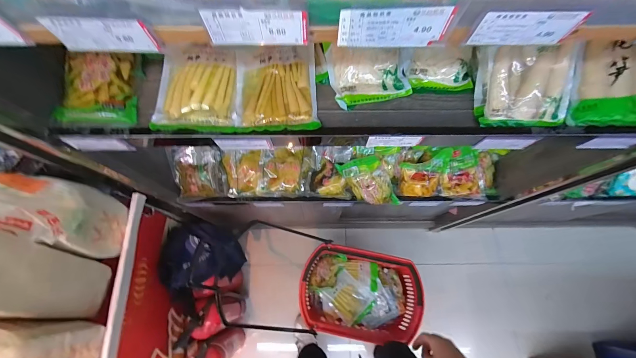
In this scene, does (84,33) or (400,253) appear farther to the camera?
(400,253)

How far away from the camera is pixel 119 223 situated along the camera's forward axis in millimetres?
688

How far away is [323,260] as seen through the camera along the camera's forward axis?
116.1cm

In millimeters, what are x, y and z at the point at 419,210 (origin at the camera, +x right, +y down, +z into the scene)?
(483, 152, 1308)

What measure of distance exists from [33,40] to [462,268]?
1990 millimetres

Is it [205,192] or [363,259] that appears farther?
[363,259]

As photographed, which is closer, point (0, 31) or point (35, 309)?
point (0, 31)

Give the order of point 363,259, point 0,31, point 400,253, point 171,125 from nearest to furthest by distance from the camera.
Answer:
point 0,31 < point 171,125 < point 363,259 < point 400,253

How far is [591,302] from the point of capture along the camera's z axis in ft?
4.905

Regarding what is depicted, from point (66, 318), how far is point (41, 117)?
40.3 cm

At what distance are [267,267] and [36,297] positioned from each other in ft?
3.502

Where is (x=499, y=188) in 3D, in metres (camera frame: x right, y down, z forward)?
(0.600, 0.032, 0.907)

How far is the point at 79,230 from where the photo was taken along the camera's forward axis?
566 millimetres

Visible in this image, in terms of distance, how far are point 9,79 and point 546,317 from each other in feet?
7.144

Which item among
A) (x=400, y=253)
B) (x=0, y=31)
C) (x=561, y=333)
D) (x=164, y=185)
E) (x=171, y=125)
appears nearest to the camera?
(x=0, y=31)

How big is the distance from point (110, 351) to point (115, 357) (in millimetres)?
23

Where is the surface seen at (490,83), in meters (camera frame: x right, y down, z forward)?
(0.290, -0.160, 0.461)

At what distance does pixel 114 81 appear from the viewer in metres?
0.483

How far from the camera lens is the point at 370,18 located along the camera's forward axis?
0.248 m

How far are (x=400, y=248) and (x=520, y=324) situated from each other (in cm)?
74.0

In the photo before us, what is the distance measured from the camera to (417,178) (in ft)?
2.931

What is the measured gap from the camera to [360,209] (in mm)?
1308

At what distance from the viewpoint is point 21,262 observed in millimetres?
471
